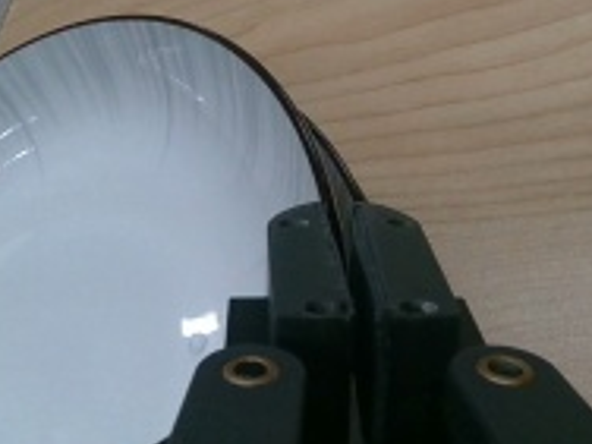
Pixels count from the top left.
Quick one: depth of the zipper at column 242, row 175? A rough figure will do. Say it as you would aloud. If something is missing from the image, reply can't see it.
can't see it

What's the distance to the plate at column 42, row 269 from the camera position? A rough figure will do. Say it as you would aloud. If something is missing from the image, reply can't see it.
Nineteen centimetres

